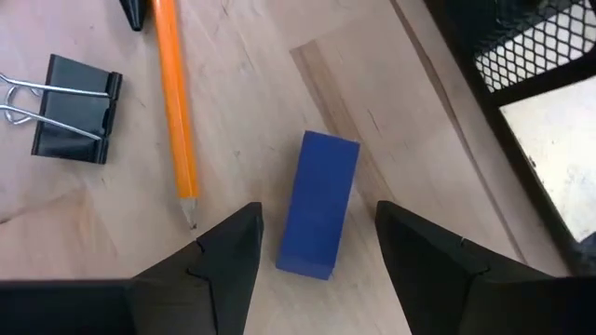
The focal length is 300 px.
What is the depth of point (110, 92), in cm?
10.2
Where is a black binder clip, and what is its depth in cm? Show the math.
Location: (75, 110)
Endpoints: (45, 156), (65, 57)
Apparent size = √((65 - 45)² + (156 - 57)²) = 101 px
Real size ≈ 3.3 cm
Distance from the camera = focal length × real size / apparent size = 300 × 3.3 / 101 = 9.8 cm
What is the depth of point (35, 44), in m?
0.105
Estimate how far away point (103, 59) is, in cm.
10.6
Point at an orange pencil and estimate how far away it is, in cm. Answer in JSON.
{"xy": [172, 111], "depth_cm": 10.2}
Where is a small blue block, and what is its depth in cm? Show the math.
Location: (319, 205)
Endpoints: (303, 274), (333, 136)
Apparent size = √((333 - 303)² + (274 - 136)²) = 141 px
Real size ≈ 4.7 cm
Distance from the camera = focal length × real size / apparent size = 300 × 4.7 / 141 = 10.0 cm
